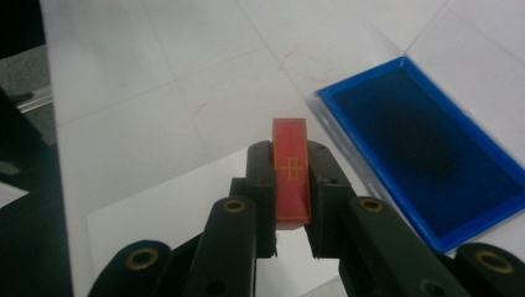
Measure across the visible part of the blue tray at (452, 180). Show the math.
Actual span ≈ 13.0 cm
Edge pixels: (375, 68), (488, 226)
Span in the image = sqrt((488 - 375)^2 + (226 - 68)^2) = 194 px
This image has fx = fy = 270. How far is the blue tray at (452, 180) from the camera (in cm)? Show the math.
Depth = focal length * actual span / span in the image = 270 * 13.0 / 194 = 18.1 cm
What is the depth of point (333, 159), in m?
0.09
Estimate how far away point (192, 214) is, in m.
0.18
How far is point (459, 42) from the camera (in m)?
0.24
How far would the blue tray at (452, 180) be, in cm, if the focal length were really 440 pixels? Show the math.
Depth = focal length * actual span / span in the image = 440 * 13.0 / 194 = 29.5 cm
